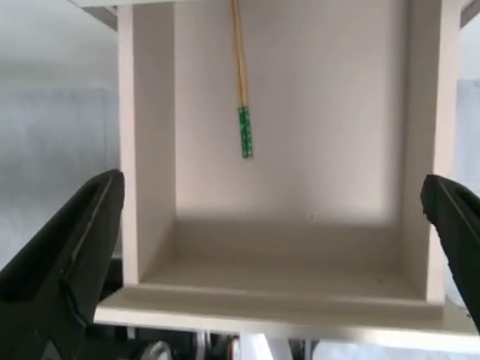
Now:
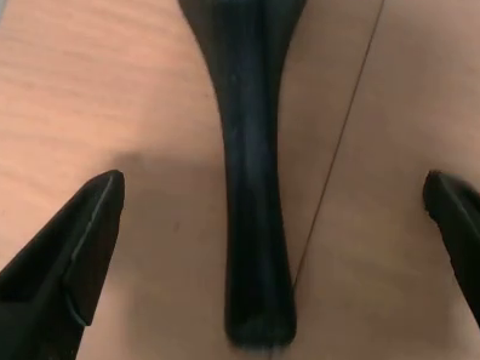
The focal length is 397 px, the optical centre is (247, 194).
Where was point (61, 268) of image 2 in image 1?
on the gripper
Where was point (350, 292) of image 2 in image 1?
out of view
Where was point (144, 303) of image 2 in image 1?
out of view
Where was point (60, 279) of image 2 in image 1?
on the gripper
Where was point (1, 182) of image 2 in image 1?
out of view
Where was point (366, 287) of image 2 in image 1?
out of view
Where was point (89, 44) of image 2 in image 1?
out of view
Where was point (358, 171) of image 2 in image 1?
out of view
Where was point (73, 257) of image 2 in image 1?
on the gripper
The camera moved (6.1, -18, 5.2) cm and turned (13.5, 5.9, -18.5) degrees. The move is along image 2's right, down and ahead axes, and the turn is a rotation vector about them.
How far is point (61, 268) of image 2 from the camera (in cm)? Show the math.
Match in image 1: it moves with the camera, so can't triangulate
Estimated depth ~ 8.3 cm
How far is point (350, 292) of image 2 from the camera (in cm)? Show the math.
Match in image 1: out of view, so can't triangulate
Estimated depth ~ 13.7 cm
